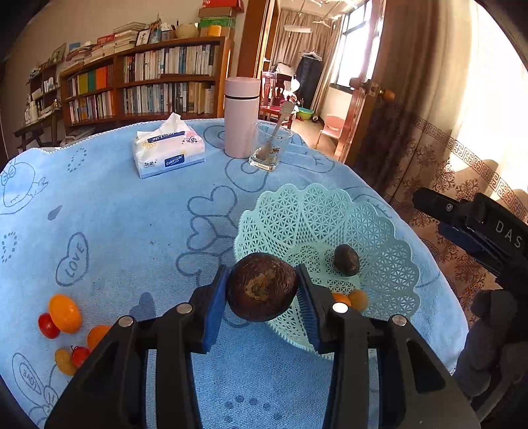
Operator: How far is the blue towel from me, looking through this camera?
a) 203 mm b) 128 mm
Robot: a
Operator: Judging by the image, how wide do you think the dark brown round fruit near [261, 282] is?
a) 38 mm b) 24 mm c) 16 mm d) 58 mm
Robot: a
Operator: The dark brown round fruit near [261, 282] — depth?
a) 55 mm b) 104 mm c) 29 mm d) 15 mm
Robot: b
